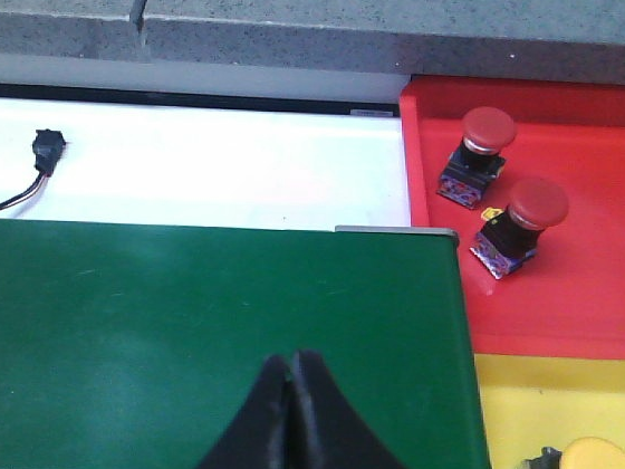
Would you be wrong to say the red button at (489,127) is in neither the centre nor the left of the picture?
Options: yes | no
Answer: no
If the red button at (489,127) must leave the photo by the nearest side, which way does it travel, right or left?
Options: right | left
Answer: right
